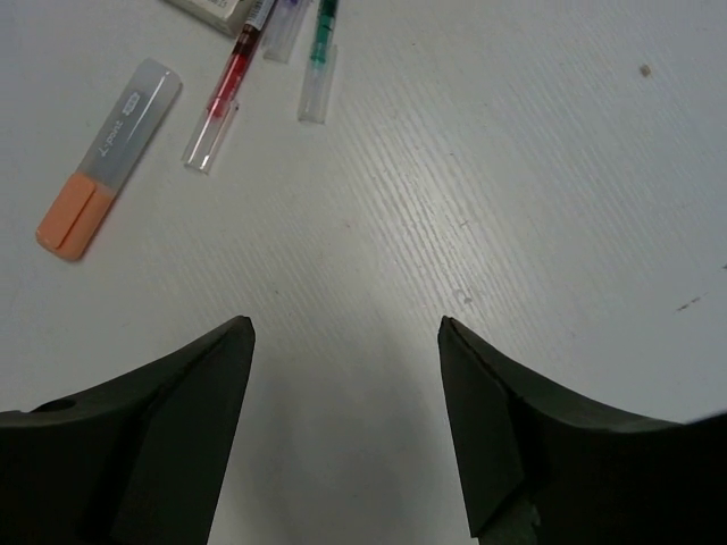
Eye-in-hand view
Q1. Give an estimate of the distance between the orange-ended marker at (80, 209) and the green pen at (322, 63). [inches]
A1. About 5.9in.

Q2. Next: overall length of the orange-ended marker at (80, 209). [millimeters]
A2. 116mm end to end.

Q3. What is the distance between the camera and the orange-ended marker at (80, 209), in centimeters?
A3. About 23.2cm.

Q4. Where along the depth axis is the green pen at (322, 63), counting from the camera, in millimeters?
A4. About 241mm from the camera.

